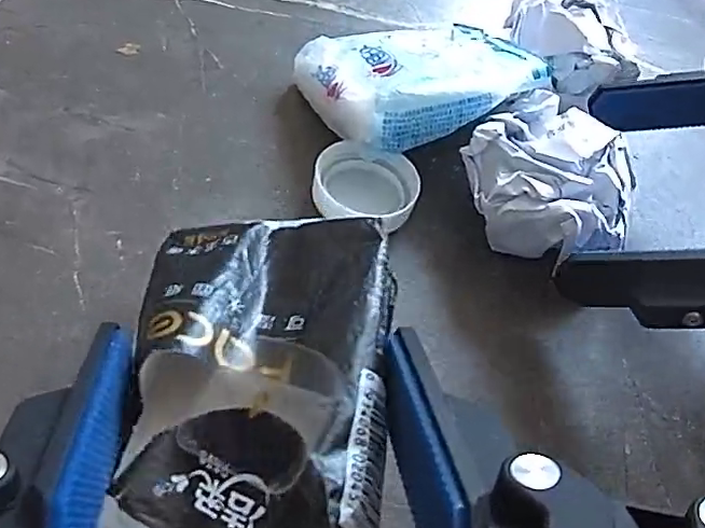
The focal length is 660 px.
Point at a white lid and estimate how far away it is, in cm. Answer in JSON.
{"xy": [358, 182], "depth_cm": 19.4}
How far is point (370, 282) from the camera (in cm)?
12.1
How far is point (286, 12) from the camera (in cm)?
26.6
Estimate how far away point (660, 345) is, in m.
0.17
